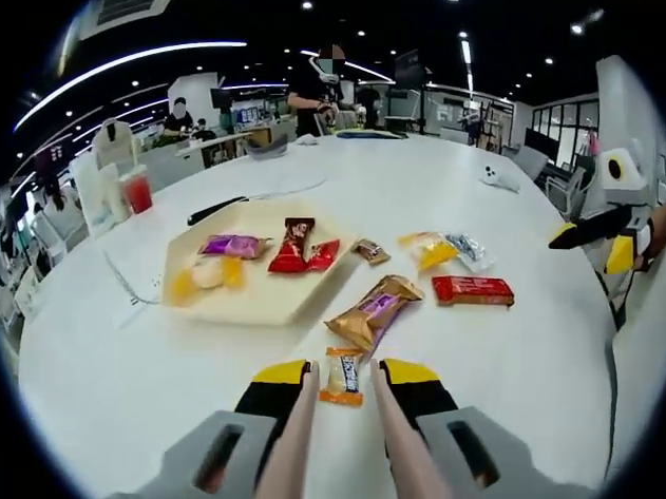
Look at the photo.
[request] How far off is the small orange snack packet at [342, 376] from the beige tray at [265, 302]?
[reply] approximately 93 millimeters
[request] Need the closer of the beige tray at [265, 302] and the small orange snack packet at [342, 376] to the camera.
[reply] the small orange snack packet
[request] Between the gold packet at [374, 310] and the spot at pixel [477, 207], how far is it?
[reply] approximately 345 millimeters
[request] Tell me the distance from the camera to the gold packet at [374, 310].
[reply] approximately 159 millimeters
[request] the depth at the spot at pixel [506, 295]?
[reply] approximately 165 millimeters
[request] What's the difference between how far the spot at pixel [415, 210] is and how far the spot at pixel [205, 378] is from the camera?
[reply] approximately 214 millimeters
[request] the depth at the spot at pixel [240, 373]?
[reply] approximately 134 millimeters
